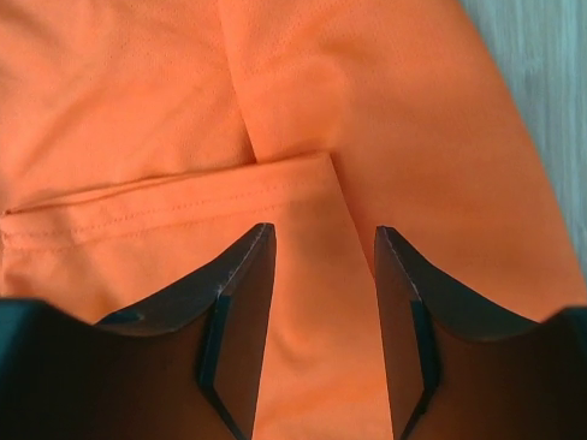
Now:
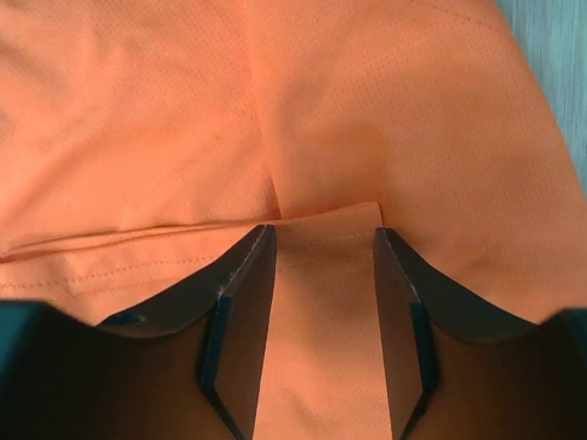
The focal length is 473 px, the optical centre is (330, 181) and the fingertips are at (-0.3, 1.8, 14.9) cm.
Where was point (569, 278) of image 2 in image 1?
[523, 219]
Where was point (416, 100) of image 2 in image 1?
[366, 43]
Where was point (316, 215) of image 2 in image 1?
[288, 162]
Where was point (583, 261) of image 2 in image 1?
[536, 203]
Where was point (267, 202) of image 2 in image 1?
[243, 147]
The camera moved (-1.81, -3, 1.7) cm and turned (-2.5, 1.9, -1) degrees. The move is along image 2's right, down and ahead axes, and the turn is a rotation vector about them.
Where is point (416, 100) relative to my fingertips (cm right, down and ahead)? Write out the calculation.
Match in image 1: (366, 43)
Lens distortion: small
Corrected for the turn = (366, 43) rotated by (2.5, -1.9, 1) degrees = (353, 21)
Parallax in y = 21 - 100 = -79 px
Pixels from centre = 21 - 181 = -160 px
Depth = (focal length * move down - pixels from centre * move ahead) / parallax = (473 * (-3) - (-160) * 1.7) / (-79) = (-1419 - (-272)) / (-79) = -1147 / (-79) = 14.5 cm
Right of the camera = (x - centre x) * depth / focal length = (416 - 330) * 14.5 / 473 = 2.6 cm
Down from the camera = (y - centre y) * depth / focal length = (100 - 181) * 14.5 / 473 = -2.5 cm
Offset = (right, down, depth) - fingertips = (2.6, -2.5, 14.5) - (-0.3, 1.8, 14.9) = (2.9, -4.3, -0.4) cm
Would the fingertips close on that exact spot? no
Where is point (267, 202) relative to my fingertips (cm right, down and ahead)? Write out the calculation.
Match in image 1: (243, 147)
Lens distortion: small
Corrected for the turn = (243, 147) rotated by (2.5, -1.9, 1) degrees = (227, 124)
Parallax in y = 124 - 202 = -78 px
Pixels from centre = 124 - 181 = -57 px
Depth = (focal length * move down - pixels from centre * move ahead) / parallax = (473 * (-3) - (-57) * 1.7) / (-78) = (-1419 - (-96.9)) / (-78) = -1322.1 / (-78) = 16.9 cm
Right of the camera = (x - centre x) * depth / focal length = (267 - 330) * 16.9 / 473 = -2.3 cm
Down from the camera = (y - centre y) * depth / focal length = (202 - 181) * 16.9 / 473 = 0.8 cm
Offset = (right, down, depth) - fingertips = (-2.3, 0.8, 16.9) - (-0.3, 1.8, 14.9) = (-2.0, -1.0, 2.0) cm
Would the fingertips close on that exact spot? no
